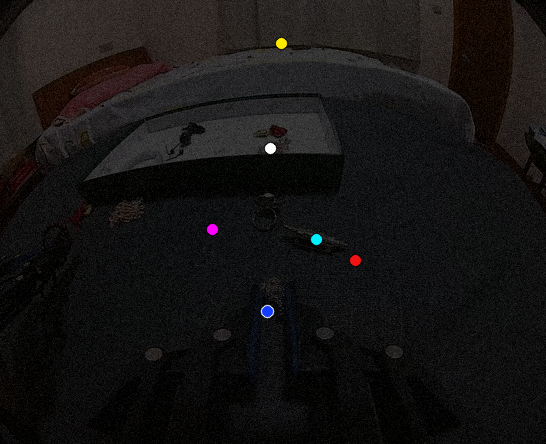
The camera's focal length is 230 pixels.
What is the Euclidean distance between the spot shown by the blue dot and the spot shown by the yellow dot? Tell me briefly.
Estimated: 193.0 cm.

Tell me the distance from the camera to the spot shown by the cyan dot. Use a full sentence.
The spot shown by the cyan dot sits about 14.8 cm away.

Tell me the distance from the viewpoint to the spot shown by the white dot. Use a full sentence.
The spot shown by the white dot sits about 22.3 cm away.

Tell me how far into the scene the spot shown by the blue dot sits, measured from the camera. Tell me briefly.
Around 12.2 cm.

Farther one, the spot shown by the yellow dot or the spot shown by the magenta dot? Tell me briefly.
I think the spot shown by the yellow dot.

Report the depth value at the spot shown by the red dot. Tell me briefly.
Depth: 14.1 cm.

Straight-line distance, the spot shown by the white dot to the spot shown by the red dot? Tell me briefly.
Somewhere around 14.2 cm.

